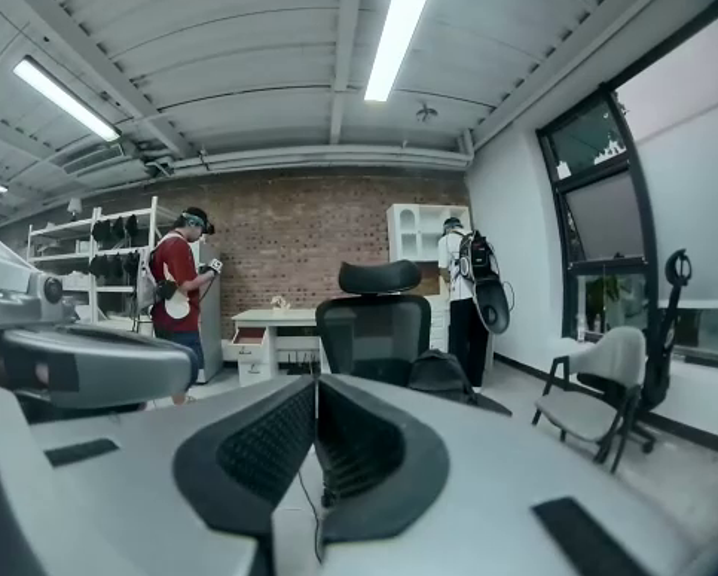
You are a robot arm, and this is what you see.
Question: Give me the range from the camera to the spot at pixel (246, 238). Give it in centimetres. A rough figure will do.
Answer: 236 centimetres.

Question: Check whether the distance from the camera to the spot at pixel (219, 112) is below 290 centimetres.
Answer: Yes.

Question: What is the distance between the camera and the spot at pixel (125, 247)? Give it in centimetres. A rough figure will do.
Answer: 169 centimetres.

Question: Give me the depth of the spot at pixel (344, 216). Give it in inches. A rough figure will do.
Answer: 101 inches.

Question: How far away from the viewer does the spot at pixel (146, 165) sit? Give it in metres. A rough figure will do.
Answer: 1.69 metres.

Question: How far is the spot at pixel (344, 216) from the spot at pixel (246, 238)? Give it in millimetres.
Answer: 1202 millimetres.

